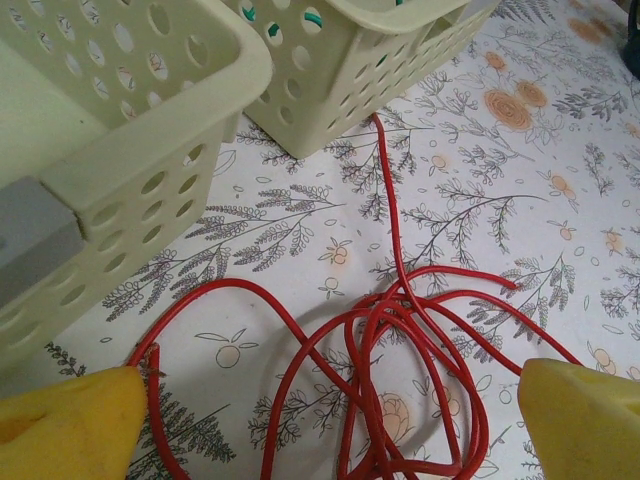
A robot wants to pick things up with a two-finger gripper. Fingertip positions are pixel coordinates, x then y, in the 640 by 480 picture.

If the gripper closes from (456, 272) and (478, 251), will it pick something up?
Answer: No

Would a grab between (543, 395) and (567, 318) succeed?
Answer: Yes

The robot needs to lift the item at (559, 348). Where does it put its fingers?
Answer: [[526, 350], [544, 323]]

